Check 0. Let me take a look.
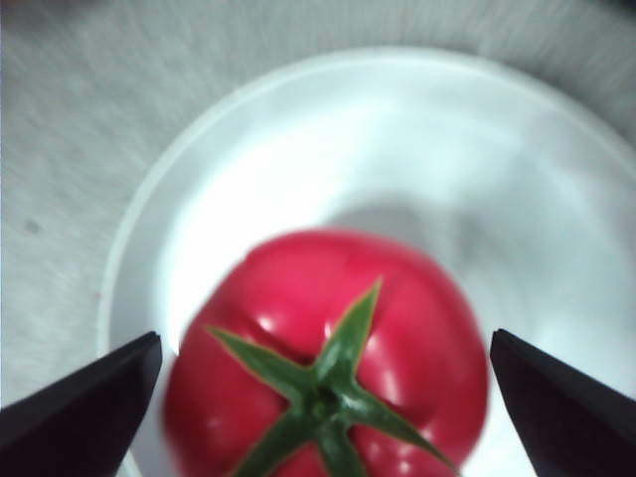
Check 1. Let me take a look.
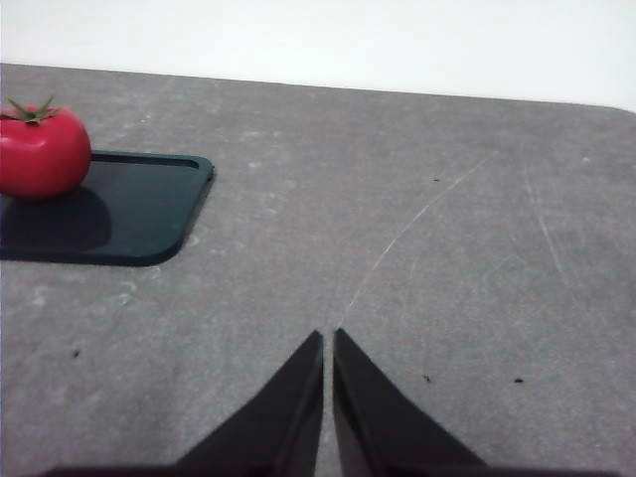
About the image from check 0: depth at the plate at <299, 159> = 6.2 inches
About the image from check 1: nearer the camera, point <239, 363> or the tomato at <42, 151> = Point <239, 363>
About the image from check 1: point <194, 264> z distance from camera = 12.7 inches
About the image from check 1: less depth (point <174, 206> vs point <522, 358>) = Point <522, 358>
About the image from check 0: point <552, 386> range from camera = 3.7 inches
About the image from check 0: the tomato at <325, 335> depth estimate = 3.9 inches
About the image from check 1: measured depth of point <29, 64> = 26.5 inches
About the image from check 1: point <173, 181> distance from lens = 16.2 inches
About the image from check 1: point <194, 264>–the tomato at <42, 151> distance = 5.7 inches
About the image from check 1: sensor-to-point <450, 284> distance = 12.7 inches
